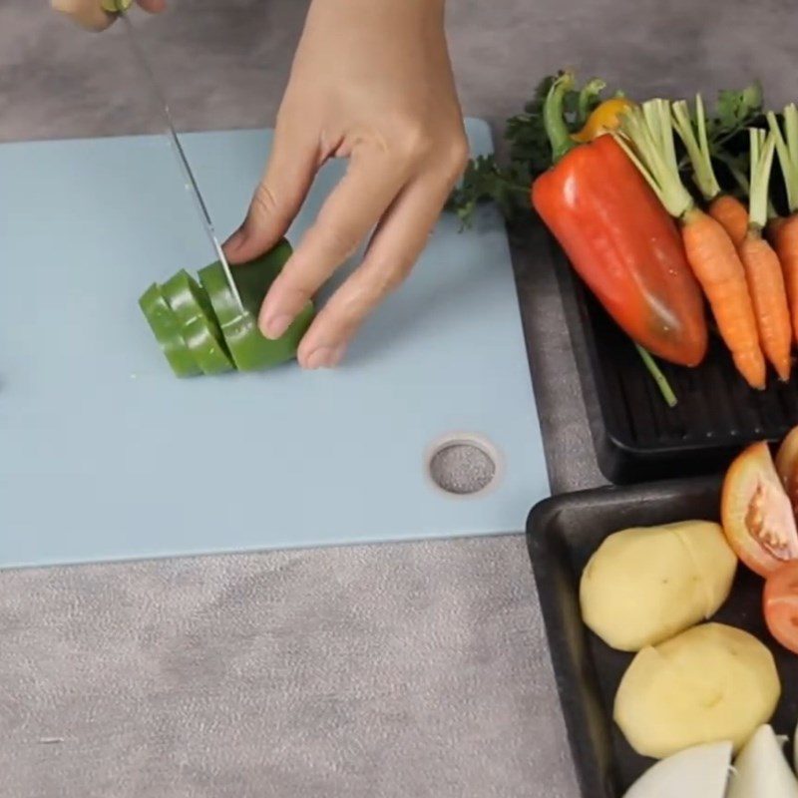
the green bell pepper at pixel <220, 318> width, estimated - 5.5 cm
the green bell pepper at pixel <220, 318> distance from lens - 95.6 cm
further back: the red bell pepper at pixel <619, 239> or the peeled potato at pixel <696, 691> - the red bell pepper
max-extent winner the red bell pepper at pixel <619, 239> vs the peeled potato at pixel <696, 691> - the red bell pepper
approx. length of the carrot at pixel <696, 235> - 15.7 cm
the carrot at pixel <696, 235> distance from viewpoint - 96.2 cm
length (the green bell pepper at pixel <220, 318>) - 8.5 cm
